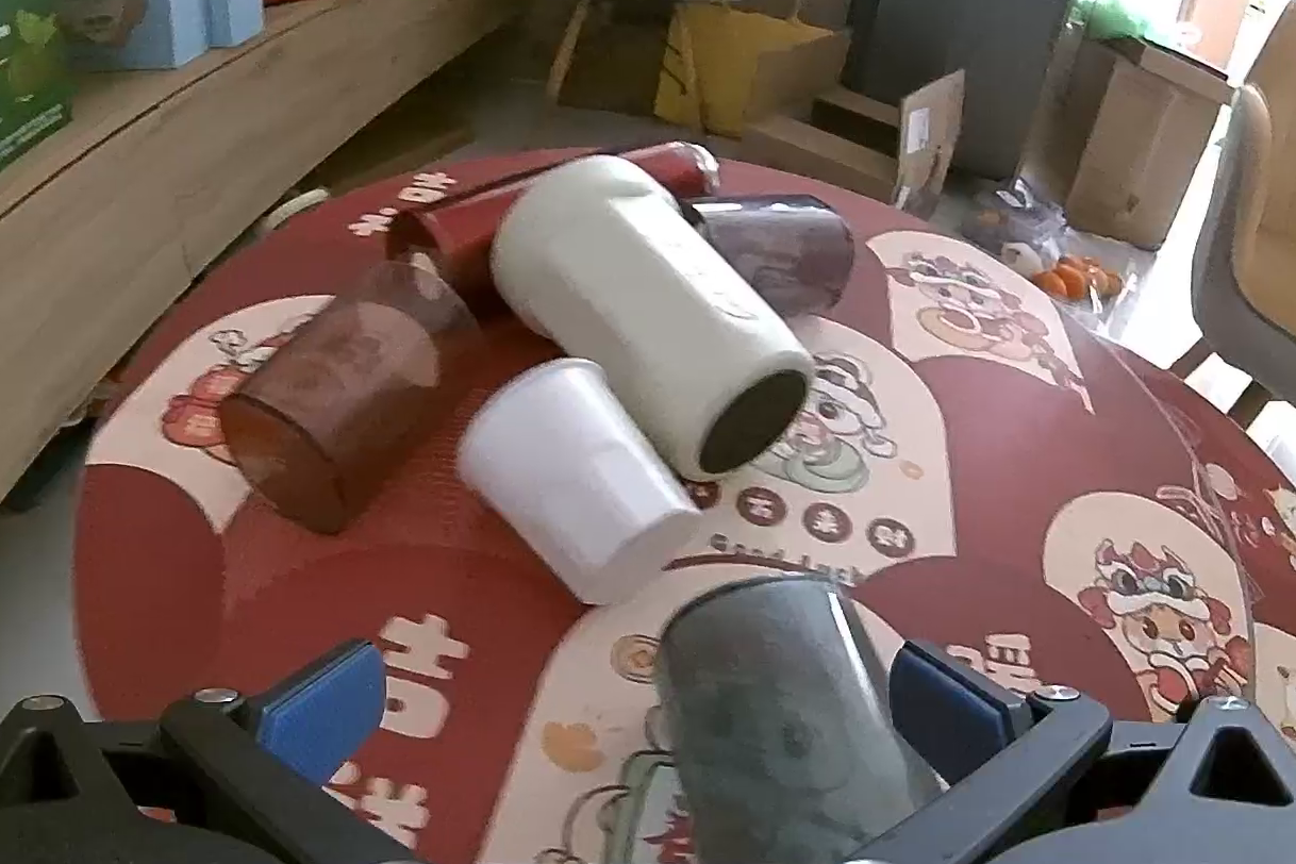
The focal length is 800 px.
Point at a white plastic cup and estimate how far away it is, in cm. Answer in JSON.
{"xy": [554, 454], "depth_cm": 25.6}
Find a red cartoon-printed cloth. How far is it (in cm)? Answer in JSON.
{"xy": [1022, 498], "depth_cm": 34.5}
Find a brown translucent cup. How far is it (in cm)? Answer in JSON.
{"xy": [325, 421], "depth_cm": 25.2}
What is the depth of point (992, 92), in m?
1.475
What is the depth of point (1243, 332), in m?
0.589
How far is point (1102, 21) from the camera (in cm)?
143.6
